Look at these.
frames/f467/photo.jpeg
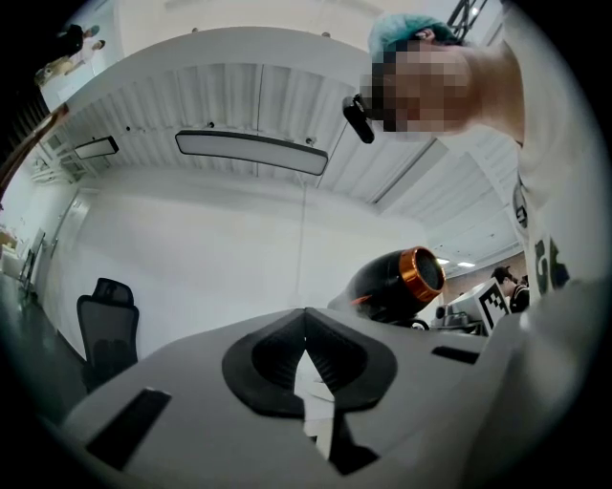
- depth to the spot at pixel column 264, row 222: 1.305 m
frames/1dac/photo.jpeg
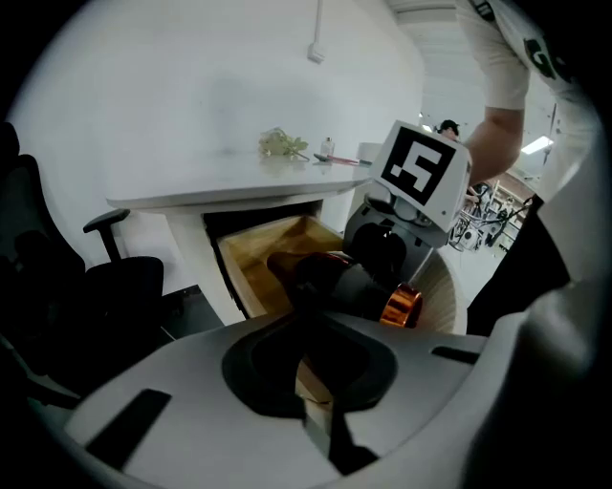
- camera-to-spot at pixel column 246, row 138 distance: 0.502 m
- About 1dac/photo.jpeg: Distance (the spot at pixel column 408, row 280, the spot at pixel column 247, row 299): 0.196 m
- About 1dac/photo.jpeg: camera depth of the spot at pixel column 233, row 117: 0.430 m
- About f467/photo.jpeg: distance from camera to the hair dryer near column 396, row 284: 0.143 m
